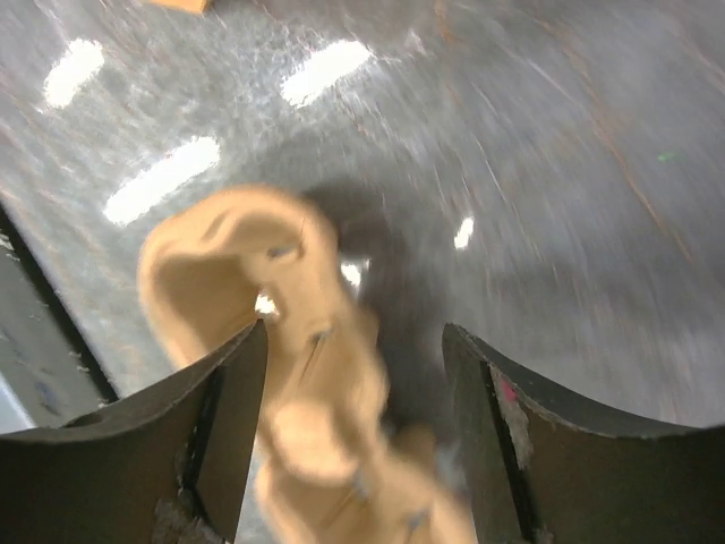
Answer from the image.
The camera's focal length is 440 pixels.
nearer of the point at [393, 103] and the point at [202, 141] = The point at [393, 103]
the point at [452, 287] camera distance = 17.9 cm
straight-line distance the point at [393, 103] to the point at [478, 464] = 12.2 cm
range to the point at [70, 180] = 25.0 cm
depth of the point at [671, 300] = 14.8 cm
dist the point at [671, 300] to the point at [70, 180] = 29.5 cm
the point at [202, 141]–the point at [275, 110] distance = 4.3 cm
